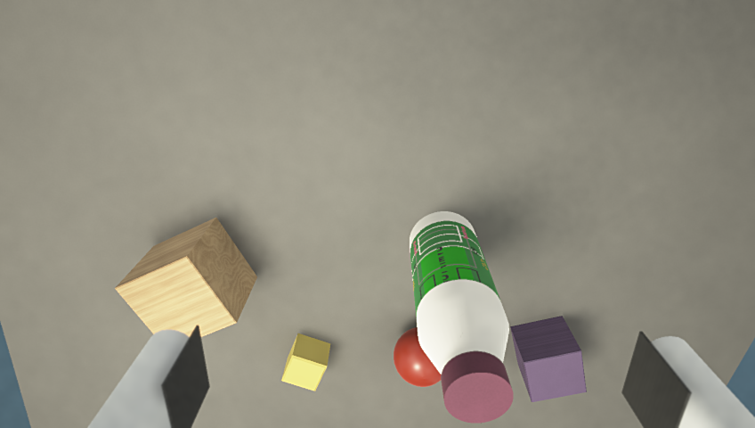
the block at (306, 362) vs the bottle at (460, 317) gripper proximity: the bottle
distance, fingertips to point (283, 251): 233 millimetres
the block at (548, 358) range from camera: 323 millimetres
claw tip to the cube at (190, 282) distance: 208 millimetres
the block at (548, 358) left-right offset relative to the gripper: 108 millimetres right
